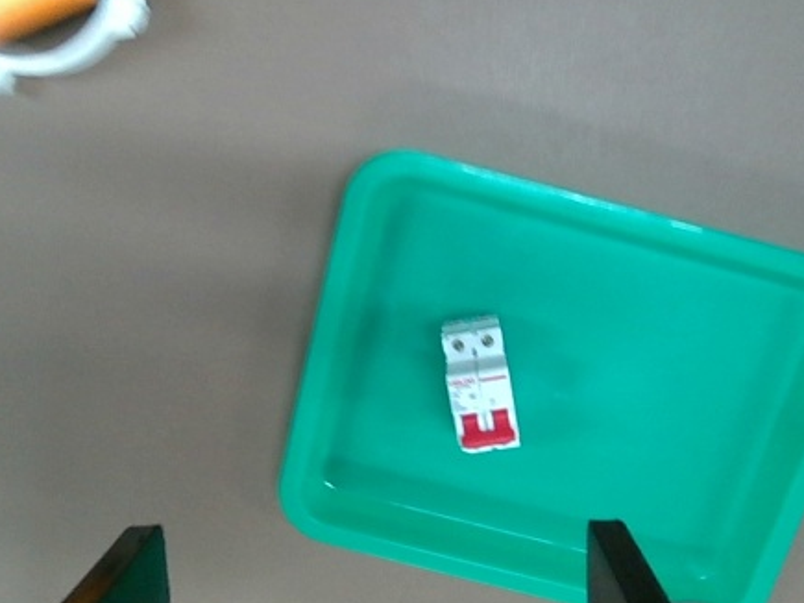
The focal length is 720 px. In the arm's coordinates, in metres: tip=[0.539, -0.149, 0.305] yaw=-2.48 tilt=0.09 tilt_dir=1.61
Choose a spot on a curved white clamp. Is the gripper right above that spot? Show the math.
Curved white clamp: pixel (117, 17)
Where the gripper would land: (426, 279)
Offset right in the picture ~ -0.180 m
Offset up in the picture ~ 0.162 m
Picture right, in the arm's axes = (cos(yaw), sin(yaw)) = (cos(-2.48), sin(-2.48)) = (-0.789, -0.614)
Picture up, in the arm's axes = (-sin(yaw), cos(yaw)) = (0.614, -0.789)
Move = offset right * picture right + offset up * picture up = -0.180 * (-0.789, -0.614) + 0.162 * (0.614, -0.789) = (0.241, -0.017) m
Goal = tip + move = (0.539, -0.149) + (0.241, -0.017) = (0.780, -0.166) m
Length of the move = sqrt(0.241**2 + (-0.017)**2) = 0.242 m
Lined up (within 0.02 m)? 0.242 >= 0.02, so no
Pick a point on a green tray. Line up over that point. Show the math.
Green tray: pixel (688, 359)
Where the gripper would land: (426, 279)
Offset right in the picture ~ 0.170 m
Offset up in the picture ~ -0.055 m
Picture right, in the arm's axes = (cos(yaw), sin(yaw)) = (cos(-2.48), sin(-2.48)) = (-0.789, -0.614)
Picture up, in the arm's axes = (-sin(yaw), cos(yaw)) = (0.614, -0.789)
Move = offset right * picture right + offset up * picture up = 0.170 * (-0.789, -0.614) + (-0.055) * (0.614, -0.789) = (-0.168, -0.061) m
Goal = tip + move = (0.539, -0.149) + (-0.168, -0.061) = (0.371, -0.210) m
Length of the move = sqrt((-0.168)**2 + (-0.061)**2) = 0.179 m
Lined up before moving (within 0.02 m)? 0.179 >= 0.02, so no
